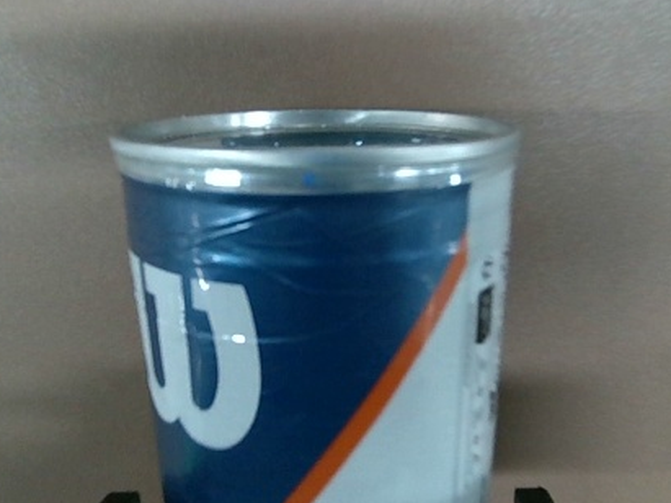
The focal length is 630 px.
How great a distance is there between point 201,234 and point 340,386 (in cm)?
3.2

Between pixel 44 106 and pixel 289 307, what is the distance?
105 millimetres

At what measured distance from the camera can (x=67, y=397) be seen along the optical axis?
18.9cm

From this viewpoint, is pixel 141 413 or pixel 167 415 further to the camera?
pixel 141 413

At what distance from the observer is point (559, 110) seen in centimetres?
14.8

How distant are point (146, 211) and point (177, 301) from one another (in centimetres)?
1.5

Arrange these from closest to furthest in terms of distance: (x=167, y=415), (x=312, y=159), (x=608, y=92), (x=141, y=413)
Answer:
(x=312, y=159), (x=167, y=415), (x=608, y=92), (x=141, y=413)

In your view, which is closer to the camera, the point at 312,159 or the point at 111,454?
the point at 312,159

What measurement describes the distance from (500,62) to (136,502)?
13.3 centimetres

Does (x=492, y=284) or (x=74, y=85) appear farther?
(x=74, y=85)

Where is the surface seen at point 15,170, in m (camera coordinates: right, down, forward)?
(-0.084, -0.021, 0.170)

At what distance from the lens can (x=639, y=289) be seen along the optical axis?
6.23 inches

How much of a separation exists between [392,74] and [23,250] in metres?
0.110

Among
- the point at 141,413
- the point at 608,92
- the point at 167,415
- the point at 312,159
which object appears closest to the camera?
the point at 312,159

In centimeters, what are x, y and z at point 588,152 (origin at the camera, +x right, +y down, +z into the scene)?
(6.1, -2.4, 15.0)

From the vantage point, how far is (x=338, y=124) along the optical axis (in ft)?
0.506

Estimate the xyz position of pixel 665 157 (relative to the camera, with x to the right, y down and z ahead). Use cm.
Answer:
(8.0, -2.3, 14.8)

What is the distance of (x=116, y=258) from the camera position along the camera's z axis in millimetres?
174

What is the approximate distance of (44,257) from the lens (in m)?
0.177

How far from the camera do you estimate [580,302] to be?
16.1cm

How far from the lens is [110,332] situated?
0.594 feet

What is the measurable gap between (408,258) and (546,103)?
0.073m

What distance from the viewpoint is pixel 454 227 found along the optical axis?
0.101 metres
